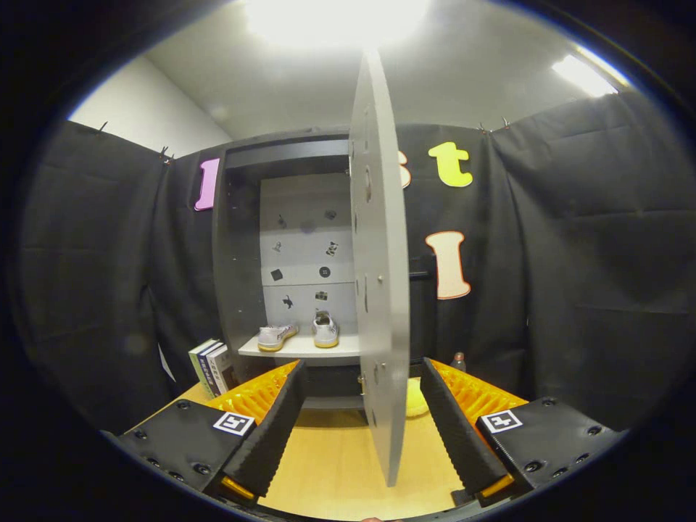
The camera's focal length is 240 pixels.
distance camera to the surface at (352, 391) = 23.5 in
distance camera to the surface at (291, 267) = 32.7 in
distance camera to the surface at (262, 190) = 33.1 in
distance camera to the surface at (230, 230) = 23.7 in
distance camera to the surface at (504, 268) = 32.6 in
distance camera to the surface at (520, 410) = 2.3 in
